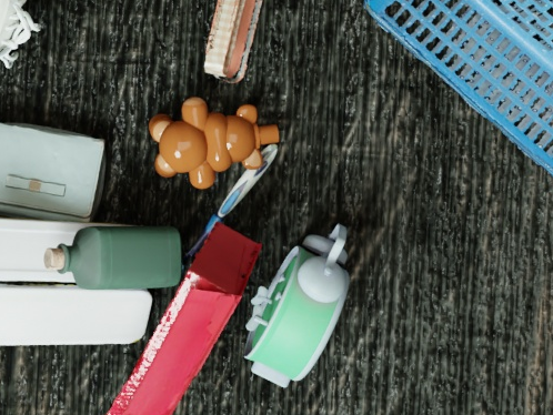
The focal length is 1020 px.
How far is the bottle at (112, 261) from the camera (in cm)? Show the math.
Edges: (43, 257), (182, 257)
Real size ~ 13.4 cm
Size in pixels = 182 - 43 = 139 px
Distance = focal length * real size / size in pixels = 1020 * 13.4 / 139 = 98.3 cm
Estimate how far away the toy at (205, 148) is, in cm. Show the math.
Edges: (149, 134), (280, 134)
Real size ~ 13.4 cm
Size in pixels = 280 - 149 = 131 px
Distance = focal length * real size / size in pixels = 1020 * 13.4 / 131 = 104.3 cm
